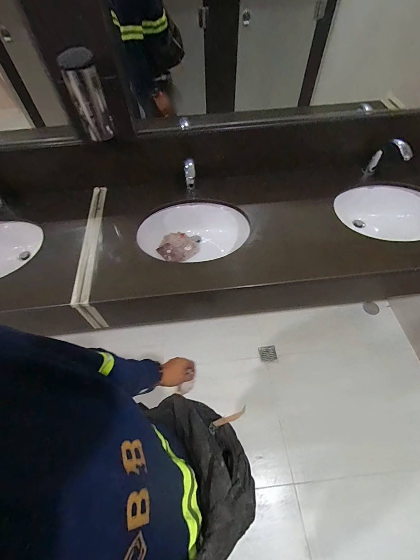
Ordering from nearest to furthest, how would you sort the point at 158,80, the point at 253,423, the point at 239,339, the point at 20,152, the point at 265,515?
the point at 20,152, the point at 265,515, the point at 253,423, the point at 239,339, the point at 158,80

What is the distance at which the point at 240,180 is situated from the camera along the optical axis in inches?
47.92

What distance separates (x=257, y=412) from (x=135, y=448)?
51.99 inches

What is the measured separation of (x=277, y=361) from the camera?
4.953 feet

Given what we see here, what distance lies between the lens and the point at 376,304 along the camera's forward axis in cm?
172.4

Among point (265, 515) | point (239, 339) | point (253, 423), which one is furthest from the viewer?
point (239, 339)

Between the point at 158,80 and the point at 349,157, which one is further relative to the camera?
the point at 158,80

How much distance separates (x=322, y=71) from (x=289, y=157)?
1.697 metres

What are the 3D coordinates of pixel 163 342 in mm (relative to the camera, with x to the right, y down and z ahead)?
(-293, 400, 1603)

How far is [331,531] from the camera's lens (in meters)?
1.106

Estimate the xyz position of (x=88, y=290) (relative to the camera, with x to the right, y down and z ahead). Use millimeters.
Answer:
(-403, 36, 839)

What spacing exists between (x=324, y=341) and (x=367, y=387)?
315 millimetres

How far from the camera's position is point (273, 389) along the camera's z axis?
1.441m

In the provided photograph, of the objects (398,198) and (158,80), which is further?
(158,80)

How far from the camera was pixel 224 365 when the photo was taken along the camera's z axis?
4.980 feet

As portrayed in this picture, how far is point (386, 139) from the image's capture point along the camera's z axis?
1.163m

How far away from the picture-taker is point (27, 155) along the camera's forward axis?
0.975 m

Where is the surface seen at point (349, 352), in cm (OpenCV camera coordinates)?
(82.6, 43.0, 150.5)

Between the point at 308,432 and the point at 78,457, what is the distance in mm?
1435

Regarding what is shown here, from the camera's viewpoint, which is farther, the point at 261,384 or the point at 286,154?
the point at 261,384

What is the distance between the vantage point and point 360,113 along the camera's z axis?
3.502 ft

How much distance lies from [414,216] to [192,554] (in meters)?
1.398

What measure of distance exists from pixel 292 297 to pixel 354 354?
0.853 m
